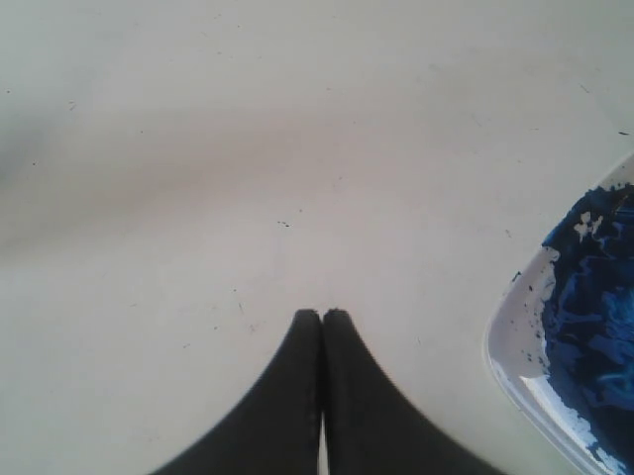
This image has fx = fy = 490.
Out of point [136, 92] and point [152, 237], closest to the camera is point [152, 237].
Looking at point [628, 433] and point [148, 222], the camera sits closer to point [628, 433].
Point [604, 284] lies at roughly 26.6 centimeters from the camera.
For point [131, 18] versus point [176, 419], the deeper object is point [131, 18].
Measured in 3D, the distance from point [152, 237] to point [148, 222] is 1.6 centimeters.
Straight-line distance, point [604, 284] to point [136, 92]: 40.3 centimeters.
